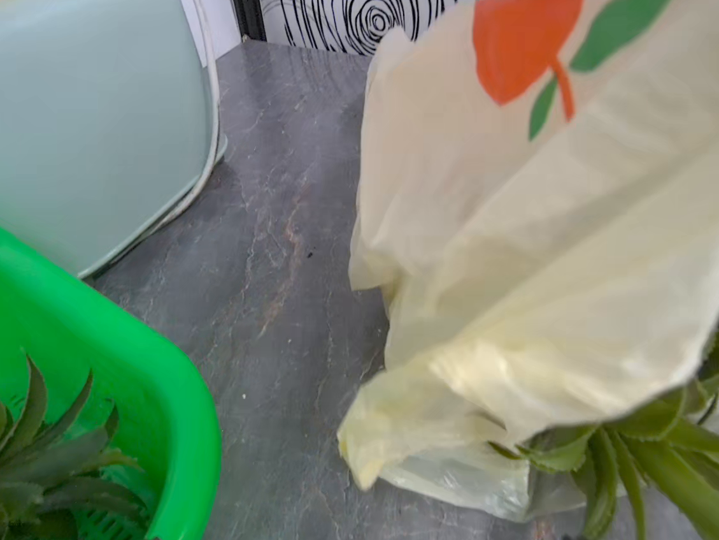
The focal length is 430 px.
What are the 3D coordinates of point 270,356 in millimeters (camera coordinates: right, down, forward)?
(-60, 55, 282)

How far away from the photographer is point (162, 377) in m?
0.162

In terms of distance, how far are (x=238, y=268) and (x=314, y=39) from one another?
1.597 feet

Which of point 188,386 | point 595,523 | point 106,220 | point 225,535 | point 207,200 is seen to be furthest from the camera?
point 207,200

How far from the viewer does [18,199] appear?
271 millimetres

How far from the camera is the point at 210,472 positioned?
0.454 feet

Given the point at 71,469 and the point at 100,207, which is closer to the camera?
the point at 71,469

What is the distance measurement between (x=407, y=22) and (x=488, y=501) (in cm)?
59.3

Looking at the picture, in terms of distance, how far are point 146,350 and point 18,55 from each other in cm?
20.1

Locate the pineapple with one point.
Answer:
[679, 456]

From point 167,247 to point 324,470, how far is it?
0.233 m

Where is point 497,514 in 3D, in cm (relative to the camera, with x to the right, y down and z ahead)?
(7.0, 11.7, 20.7)

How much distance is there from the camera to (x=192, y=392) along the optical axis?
0.157 m

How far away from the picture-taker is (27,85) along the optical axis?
26.2 centimetres

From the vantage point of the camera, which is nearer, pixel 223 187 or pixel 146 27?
pixel 146 27

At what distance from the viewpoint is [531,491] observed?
21.2cm

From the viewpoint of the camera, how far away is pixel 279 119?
50.6 cm

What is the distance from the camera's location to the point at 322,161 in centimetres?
44.2

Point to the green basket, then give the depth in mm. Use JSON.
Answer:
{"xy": [182, 386], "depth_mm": 159}
